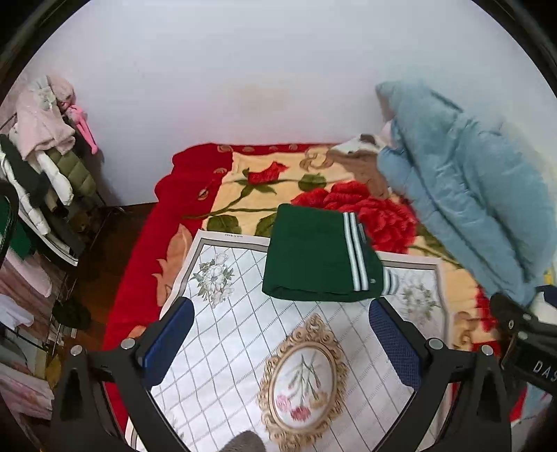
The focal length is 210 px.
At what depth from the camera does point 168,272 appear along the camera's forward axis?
590mm

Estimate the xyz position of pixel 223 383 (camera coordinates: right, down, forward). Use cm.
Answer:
(-13.7, 34.8, 39.8)

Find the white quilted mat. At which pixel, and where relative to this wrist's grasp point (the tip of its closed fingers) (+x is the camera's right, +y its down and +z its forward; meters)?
[237, 334], offset (-0.109, 0.210, 0.348)

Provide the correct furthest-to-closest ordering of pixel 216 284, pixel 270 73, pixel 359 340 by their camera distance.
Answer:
pixel 270 73, pixel 216 284, pixel 359 340

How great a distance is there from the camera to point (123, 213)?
1.41 m

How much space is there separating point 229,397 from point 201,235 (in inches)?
19.68

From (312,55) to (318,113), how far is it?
0.928 feet

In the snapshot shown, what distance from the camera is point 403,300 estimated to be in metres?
0.49

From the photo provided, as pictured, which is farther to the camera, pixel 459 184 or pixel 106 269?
pixel 106 269

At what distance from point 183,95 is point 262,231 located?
801 millimetres

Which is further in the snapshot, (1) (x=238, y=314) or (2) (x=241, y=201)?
(2) (x=241, y=201)

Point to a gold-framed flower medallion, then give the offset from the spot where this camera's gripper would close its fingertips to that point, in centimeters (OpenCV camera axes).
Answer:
(303,379), offset (4.9, 28.9, 26.7)

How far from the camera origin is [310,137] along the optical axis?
37.33 inches

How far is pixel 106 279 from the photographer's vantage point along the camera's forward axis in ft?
3.49

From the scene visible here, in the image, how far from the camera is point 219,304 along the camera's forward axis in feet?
1.74

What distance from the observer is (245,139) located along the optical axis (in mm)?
984

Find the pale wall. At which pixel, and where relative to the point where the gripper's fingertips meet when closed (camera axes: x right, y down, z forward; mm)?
(244, 70), offset (-162, -753, 577)

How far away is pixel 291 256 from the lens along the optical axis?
53.1 centimetres

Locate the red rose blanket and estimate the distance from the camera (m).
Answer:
[195, 195], 0.793 m

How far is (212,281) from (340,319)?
36.4 centimetres

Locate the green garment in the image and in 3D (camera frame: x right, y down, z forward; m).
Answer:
[313,257], at (0.080, 0.055, 0.521)

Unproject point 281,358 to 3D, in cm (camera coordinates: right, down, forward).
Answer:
(0.0, 28.6, 43.4)
